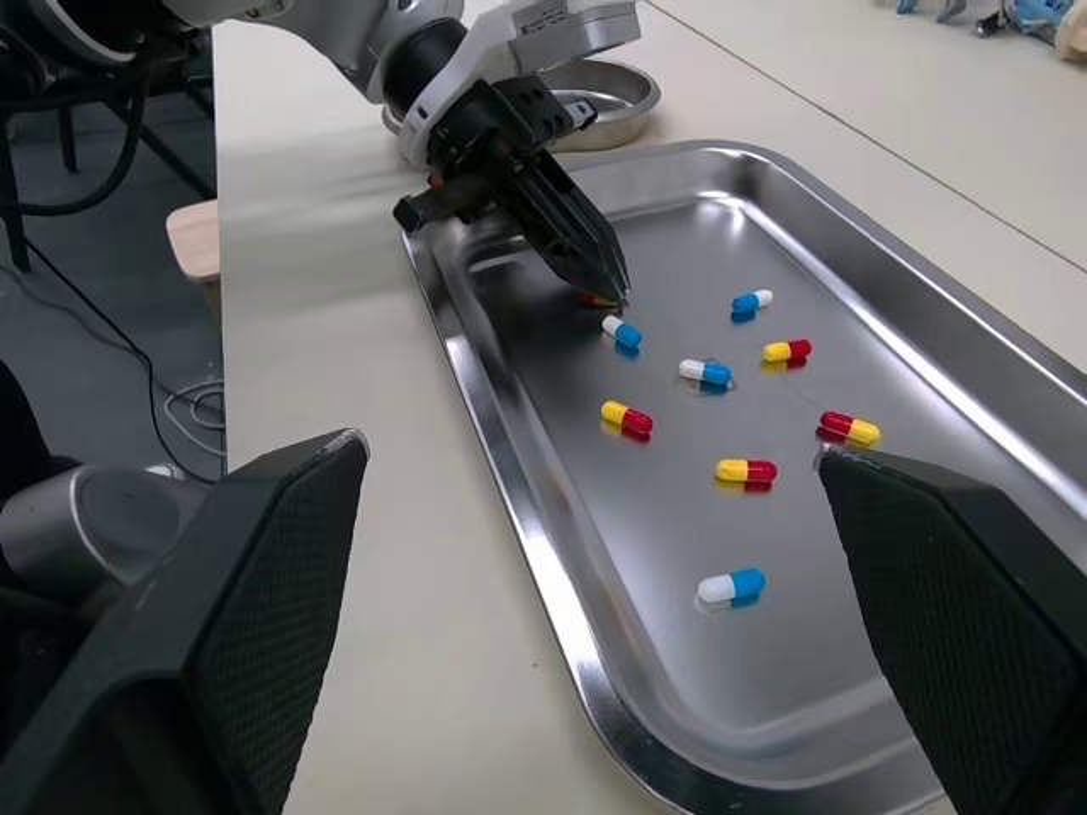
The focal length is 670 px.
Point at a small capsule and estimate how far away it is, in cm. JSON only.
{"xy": [613, 411], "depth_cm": 24.9}
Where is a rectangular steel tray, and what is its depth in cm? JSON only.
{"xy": [760, 708], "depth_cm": 17.8}
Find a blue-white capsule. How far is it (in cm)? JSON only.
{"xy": [753, 301], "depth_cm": 29.2}
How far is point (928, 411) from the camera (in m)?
0.251
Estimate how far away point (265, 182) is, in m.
0.400
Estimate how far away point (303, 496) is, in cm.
7.5
